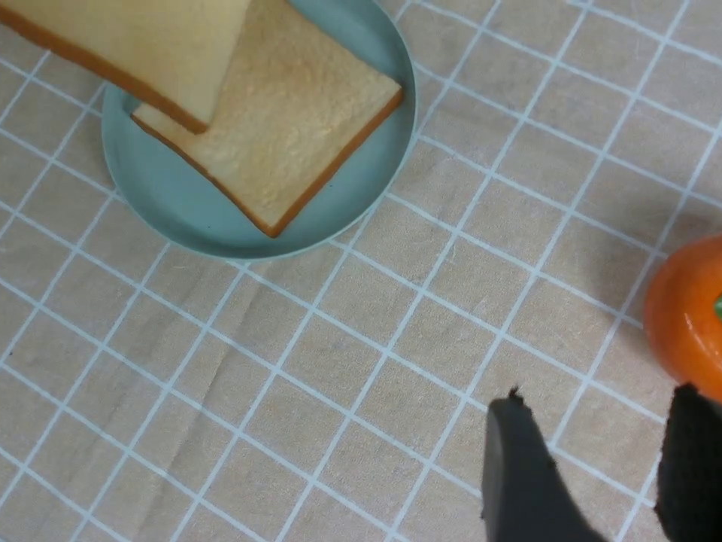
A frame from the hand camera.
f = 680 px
[request] For this image, determine the depth of the surface at (635, 262). (Unit: millimeters) Number only.
[reply] 379
[request] For this image, determine the depth of the cloth near (596, 407). (Unit: millimeters) Number only.
[reply] 361
[request] For this image, determine the depth of the surface at (7, 152). (Unit: millimeters) Number only.
[reply] 437
[request] For this image, determine the depth of the surface at (606, 232). (Unit: millimeters) Number only.
[reply] 385
[request] For this image, determine the depth of the surface at (320, 274). (Unit: millimeters) Number only.
[reply] 394
[request] For this image, determine the depth of the surface at (409, 27). (Unit: millimeters) Number only.
[reply] 429
[request] Roughly how far is the surface at (409, 27) from the cloth near (596, 407) in the actual scene? (Unit: millimeters) Number only.
[reply] 250
